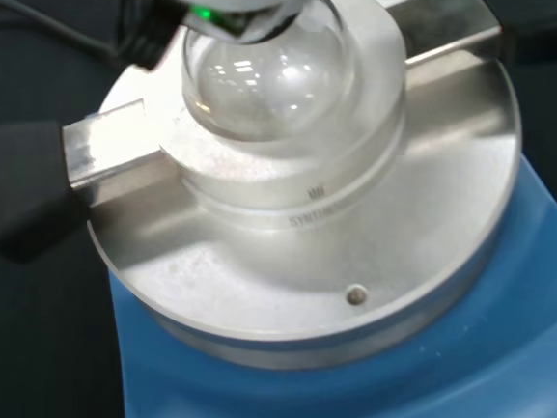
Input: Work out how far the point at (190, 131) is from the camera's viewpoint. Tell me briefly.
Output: Roughly 17.7 cm from the viewpoint.
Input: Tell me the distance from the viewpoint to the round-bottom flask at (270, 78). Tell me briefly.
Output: Looks like 16.5 cm.
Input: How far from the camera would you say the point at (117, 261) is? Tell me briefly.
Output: Roughly 18.7 cm.
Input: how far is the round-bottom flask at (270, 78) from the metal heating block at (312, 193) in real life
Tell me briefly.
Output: Around 3.5 cm.
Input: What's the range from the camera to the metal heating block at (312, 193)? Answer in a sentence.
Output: It's 17.3 cm away.
